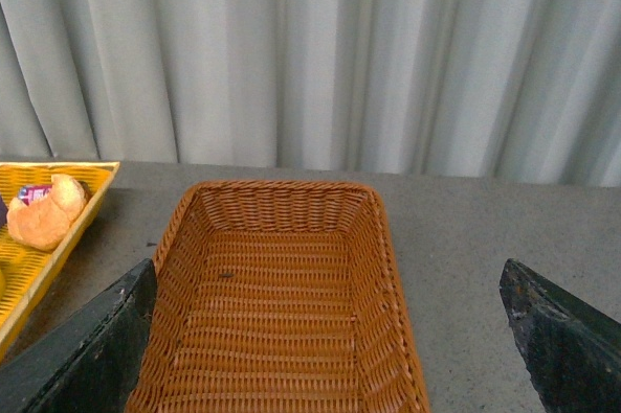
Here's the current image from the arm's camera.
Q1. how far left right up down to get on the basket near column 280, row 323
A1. left 15 millimetres, down 266 millimetres

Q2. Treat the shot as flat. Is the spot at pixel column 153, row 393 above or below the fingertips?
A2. below

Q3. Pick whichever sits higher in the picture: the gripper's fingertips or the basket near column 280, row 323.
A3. the gripper's fingertips

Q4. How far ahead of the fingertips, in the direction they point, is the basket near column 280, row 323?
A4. 211 millimetres

